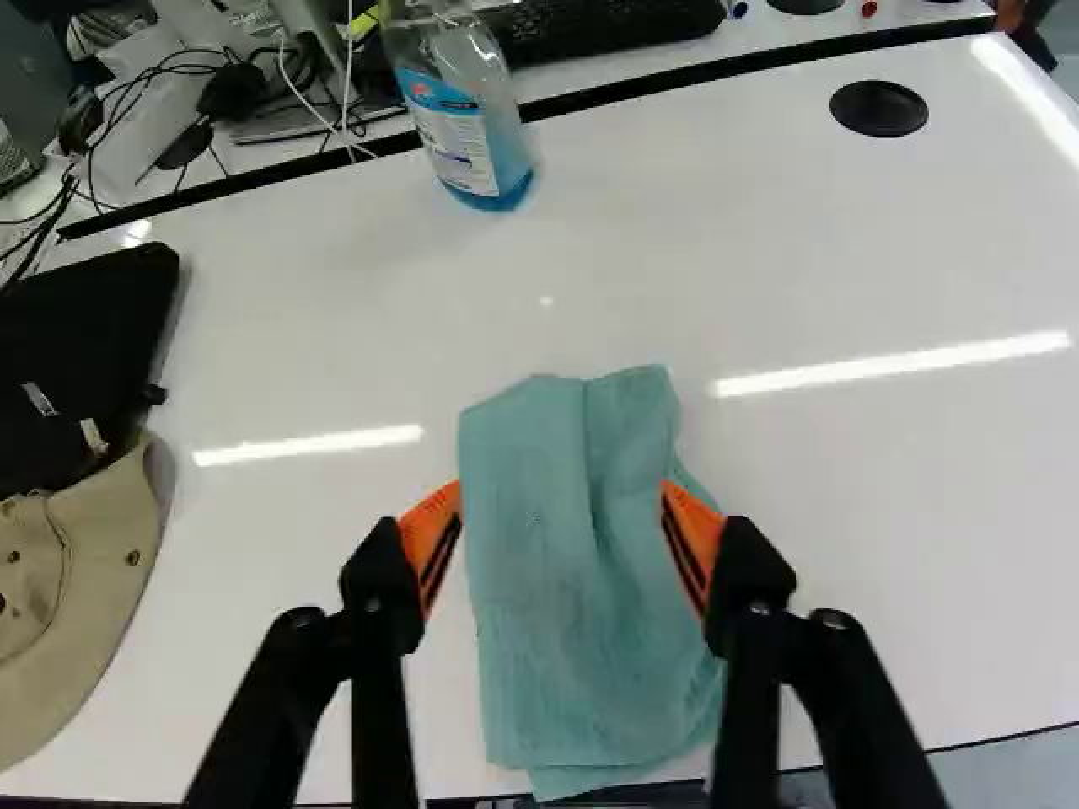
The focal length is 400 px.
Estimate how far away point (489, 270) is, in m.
0.385
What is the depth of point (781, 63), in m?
0.442
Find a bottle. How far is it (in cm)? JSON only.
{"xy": [447, 59], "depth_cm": 30.4}
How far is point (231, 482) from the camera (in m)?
0.339
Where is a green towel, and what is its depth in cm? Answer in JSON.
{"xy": [601, 686], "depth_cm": 22.0}
